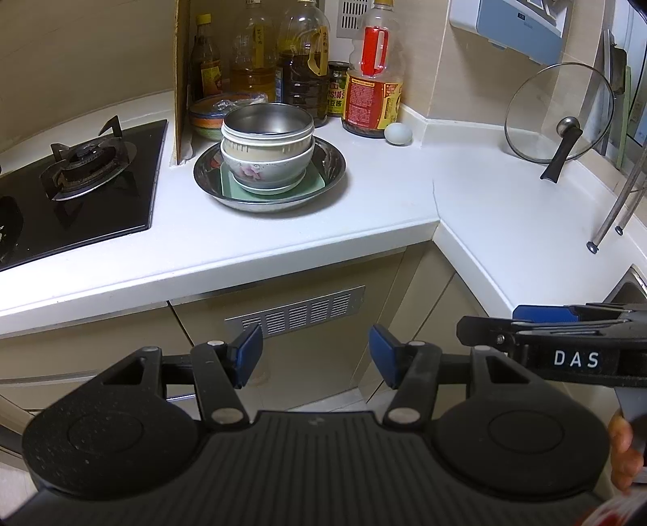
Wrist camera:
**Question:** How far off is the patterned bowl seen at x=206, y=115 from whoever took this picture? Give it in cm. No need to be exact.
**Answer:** 46 cm.

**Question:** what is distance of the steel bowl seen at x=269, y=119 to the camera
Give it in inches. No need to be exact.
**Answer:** 15 in.

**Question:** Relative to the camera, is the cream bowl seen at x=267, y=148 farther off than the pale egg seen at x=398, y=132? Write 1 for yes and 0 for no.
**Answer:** 0

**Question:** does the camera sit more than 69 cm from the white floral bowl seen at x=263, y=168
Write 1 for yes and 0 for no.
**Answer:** 0

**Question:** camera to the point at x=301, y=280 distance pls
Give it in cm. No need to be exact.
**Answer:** 42 cm.

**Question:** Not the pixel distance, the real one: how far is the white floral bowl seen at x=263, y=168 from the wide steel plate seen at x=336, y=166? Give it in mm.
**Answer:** 116 mm.

